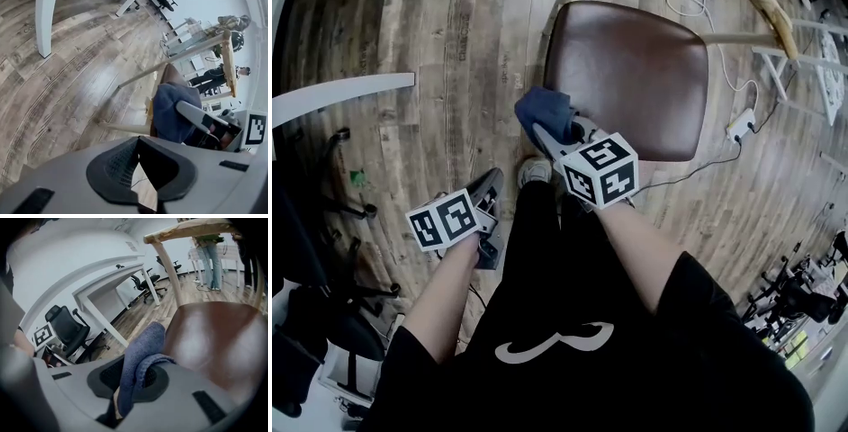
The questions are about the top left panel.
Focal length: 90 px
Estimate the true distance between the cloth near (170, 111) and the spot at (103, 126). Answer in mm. 462
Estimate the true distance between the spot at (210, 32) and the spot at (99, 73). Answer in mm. 1608
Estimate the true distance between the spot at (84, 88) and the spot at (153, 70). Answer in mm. 402
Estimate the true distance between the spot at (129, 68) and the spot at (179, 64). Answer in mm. 1739
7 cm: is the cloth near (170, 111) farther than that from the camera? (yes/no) yes
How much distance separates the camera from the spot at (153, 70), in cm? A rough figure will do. 42
